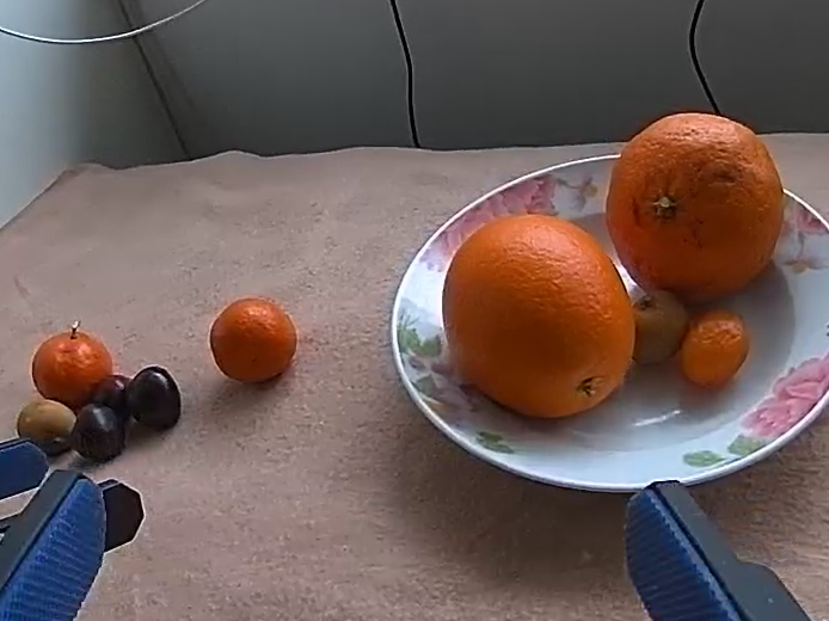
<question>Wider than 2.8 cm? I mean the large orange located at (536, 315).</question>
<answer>Yep.</answer>
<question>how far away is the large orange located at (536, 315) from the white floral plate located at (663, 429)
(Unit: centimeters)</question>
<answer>6.2</answer>
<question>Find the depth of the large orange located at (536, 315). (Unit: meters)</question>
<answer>0.221</answer>
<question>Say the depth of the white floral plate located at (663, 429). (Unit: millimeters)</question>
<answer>230</answer>
